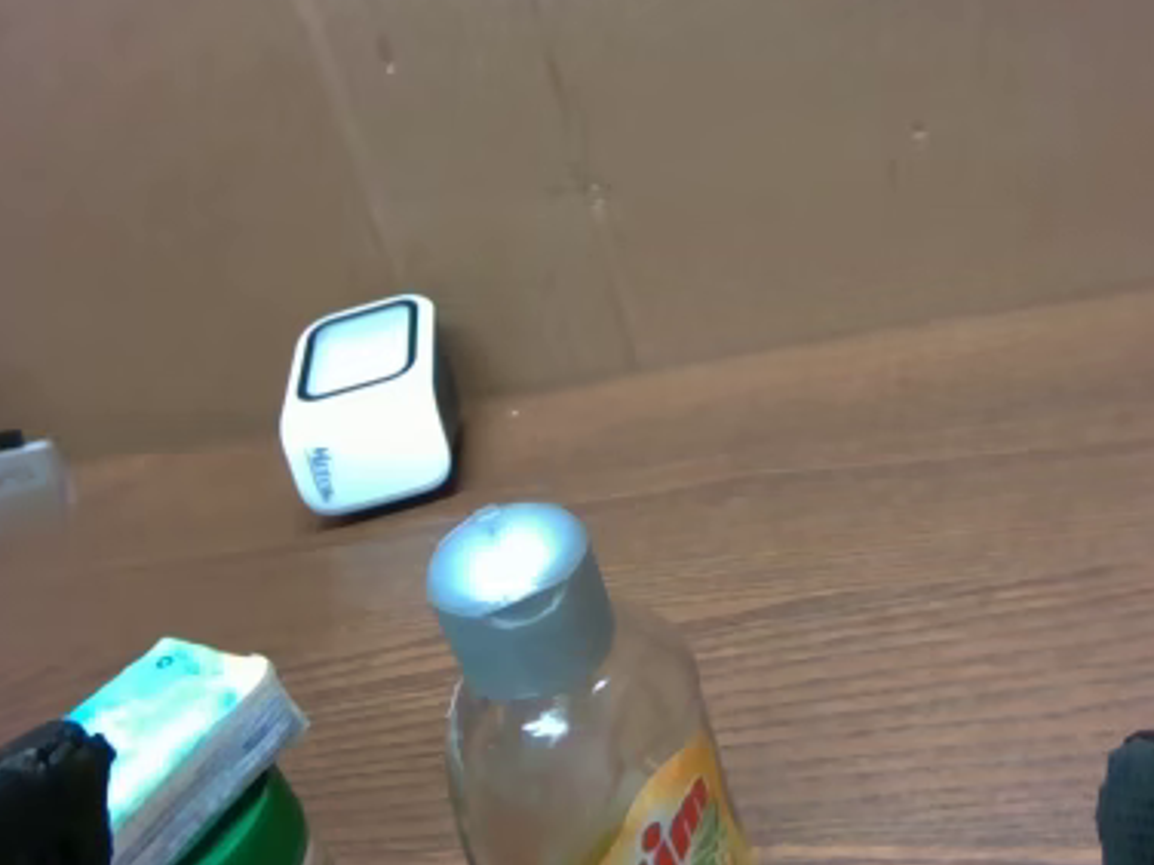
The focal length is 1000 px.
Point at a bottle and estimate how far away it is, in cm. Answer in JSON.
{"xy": [612, 860], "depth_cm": 18.9}
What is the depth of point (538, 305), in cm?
64.8
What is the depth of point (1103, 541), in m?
0.385
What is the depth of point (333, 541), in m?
0.552
